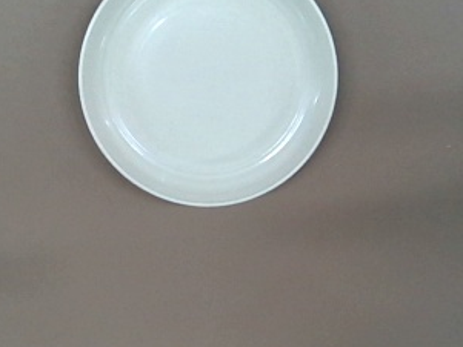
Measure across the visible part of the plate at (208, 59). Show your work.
True span ≈ 19.6 cm
Opposite edges: (79, 76), (336, 76)
Span in the image = 336 − 79 = 257 px
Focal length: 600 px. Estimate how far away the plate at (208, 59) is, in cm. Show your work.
Depth = focal length × true span / span in the image = 600 × 19.6 / 257 = 45.8 cm
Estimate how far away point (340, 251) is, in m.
0.522
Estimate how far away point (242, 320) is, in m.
0.546
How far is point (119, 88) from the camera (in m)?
0.473
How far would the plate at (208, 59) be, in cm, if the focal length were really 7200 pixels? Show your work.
Depth = focal length × true span / span in the image = 7200 × 19.6 / 257 = 549.1 cm
